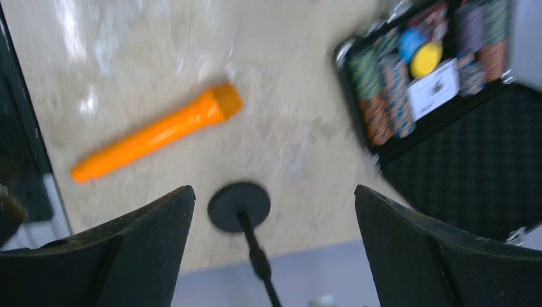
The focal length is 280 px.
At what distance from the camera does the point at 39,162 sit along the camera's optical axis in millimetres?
343

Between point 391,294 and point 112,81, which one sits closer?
point 391,294

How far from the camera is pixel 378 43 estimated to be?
0.380 metres

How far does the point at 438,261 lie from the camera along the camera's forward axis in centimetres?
7.3

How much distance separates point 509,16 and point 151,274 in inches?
22.83

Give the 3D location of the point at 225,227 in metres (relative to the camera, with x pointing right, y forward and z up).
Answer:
(-0.089, 0.484, -0.122)

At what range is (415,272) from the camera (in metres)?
0.085

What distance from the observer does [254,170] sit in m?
0.463

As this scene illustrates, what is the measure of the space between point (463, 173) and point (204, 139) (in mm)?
405

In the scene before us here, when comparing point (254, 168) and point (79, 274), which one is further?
point (254, 168)

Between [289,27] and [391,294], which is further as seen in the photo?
[289,27]

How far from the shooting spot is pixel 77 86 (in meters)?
0.321

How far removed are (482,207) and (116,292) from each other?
18.26 inches

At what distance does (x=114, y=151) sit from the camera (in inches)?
13.81

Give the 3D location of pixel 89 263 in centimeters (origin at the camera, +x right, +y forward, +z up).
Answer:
(-4.4, 6.5, -2.5)

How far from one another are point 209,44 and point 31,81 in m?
0.201

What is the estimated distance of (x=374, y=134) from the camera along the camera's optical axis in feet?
1.494

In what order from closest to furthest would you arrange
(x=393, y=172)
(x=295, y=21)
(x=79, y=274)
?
(x=79, y=274) < (x=295, y=21) < (x=393, y=172)

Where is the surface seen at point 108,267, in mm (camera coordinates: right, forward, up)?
(-44, 72, -29)

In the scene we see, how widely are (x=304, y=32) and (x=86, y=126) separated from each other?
30.8 cm

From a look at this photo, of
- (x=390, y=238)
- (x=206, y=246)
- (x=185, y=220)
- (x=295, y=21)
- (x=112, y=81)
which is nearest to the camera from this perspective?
(x=390, y=238)

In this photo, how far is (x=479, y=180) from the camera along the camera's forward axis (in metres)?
0.418

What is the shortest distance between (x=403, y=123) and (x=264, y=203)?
0.271 m
